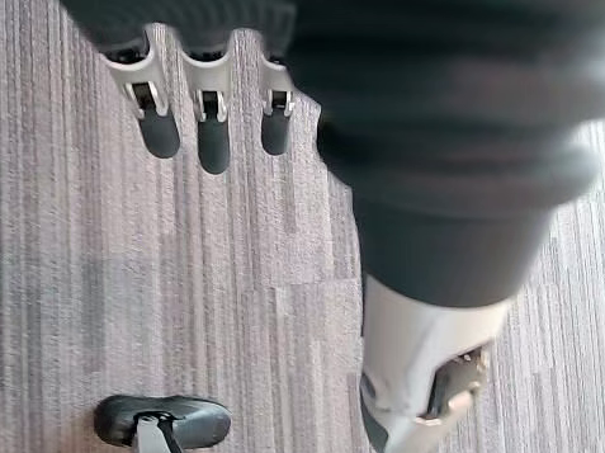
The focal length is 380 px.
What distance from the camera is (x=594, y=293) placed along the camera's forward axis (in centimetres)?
125.3

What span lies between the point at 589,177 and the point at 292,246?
2.001 ft

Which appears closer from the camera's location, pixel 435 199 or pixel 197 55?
pixel 435 199

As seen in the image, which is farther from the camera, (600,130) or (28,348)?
(600,130)

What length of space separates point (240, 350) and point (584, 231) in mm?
1163

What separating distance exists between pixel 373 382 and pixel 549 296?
1217 millimetres

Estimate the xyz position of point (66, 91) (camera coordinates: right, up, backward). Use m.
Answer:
(-0.336, 0.192, -0.532)

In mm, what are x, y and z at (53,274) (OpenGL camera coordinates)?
(-341, -66, -506)

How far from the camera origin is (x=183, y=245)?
0.59 metres

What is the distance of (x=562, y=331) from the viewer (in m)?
1.14

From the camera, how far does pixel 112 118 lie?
557 millimetres

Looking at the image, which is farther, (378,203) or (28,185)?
(28,185)

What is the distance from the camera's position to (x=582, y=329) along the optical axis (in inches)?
47.34

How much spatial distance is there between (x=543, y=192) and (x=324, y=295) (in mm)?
647

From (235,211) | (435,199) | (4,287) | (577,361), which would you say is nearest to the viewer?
(435,199)

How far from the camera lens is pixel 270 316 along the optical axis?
2.142 ft

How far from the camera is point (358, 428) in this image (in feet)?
2.39

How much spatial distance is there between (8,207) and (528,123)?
1.969 feet

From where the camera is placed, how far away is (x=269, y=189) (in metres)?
0.67

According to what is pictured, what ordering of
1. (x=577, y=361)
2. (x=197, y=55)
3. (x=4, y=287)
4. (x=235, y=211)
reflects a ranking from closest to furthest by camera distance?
(x=197, y=55) < (x=4, y=287) < (x=235, y=211) < (x=577, y=361)

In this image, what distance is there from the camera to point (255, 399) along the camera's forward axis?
627 millimetres

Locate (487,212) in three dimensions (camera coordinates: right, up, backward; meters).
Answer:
(0.035, 0.003, -0.076)

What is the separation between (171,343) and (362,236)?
0.55m
